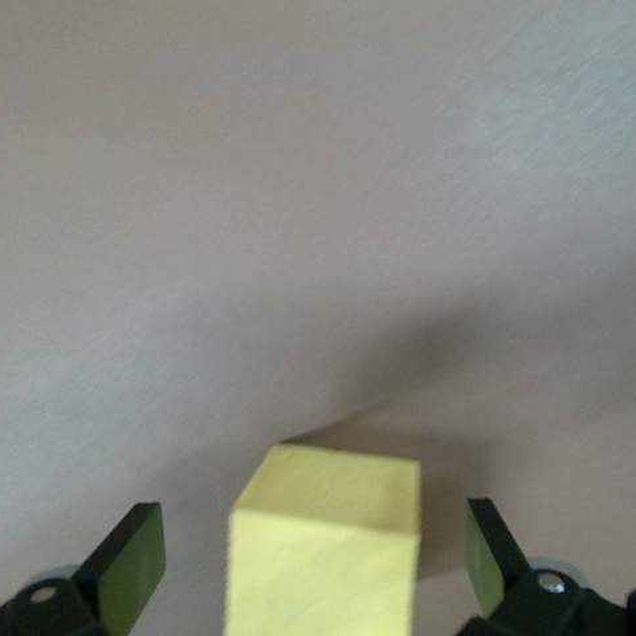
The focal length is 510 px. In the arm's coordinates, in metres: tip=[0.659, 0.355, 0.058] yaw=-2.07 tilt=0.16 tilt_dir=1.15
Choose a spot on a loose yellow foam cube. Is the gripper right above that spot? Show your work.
Loose yellow foam cube: pixel (319, 550)
Going straight down, the gripper lands at: (346, 439)
Error right in the picture ~ -0.001 m
Error up in the picture ~ -0.017 m
Picture right, in the arm's axes = (cos(yaw), sin(yaw)) = (cos(-2.07), sin(-2.07)) = (-0.479, -0.878)
Picture up, in the arm's axes = (-sin(yaw), cos(yaw)) = (0.878, -0.479)
Move = error right * picture right + error up * picture up = -0.001 * (-0.479, -0.878) + (-0.017) * (0.878, -0.479) = (-0.014, 0.009) m
Goal = tip + move = (0.659, 0.355) + (-0.014, 0.009) = (0.645, 0.364) m
Length of the move = sqrt((-0.014)**2 + 0.009**2) = 0.017 m
Lined up (within 0.02 m)? 0.017 < 0.02, so yes
